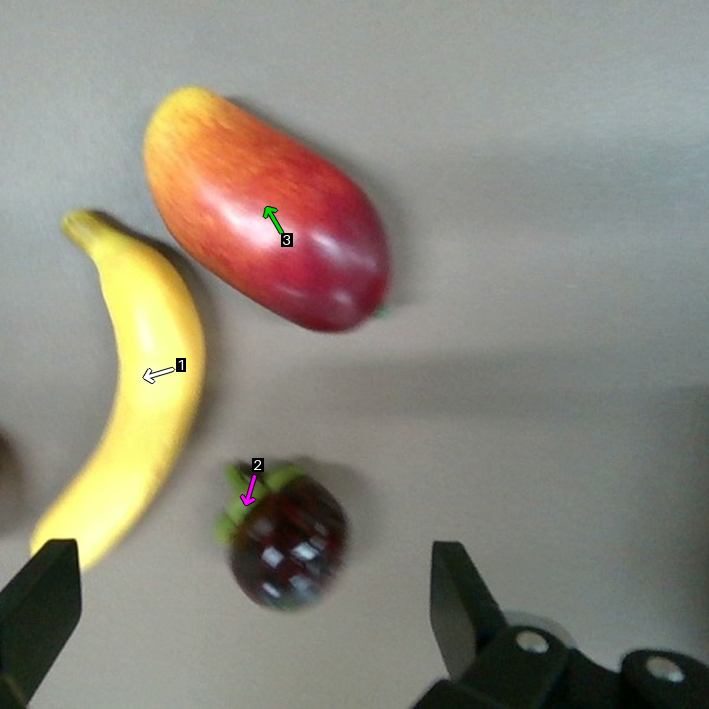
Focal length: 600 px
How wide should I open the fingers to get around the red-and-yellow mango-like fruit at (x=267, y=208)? 6.3 cm
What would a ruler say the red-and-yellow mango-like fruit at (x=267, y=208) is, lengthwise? 11.5 cm
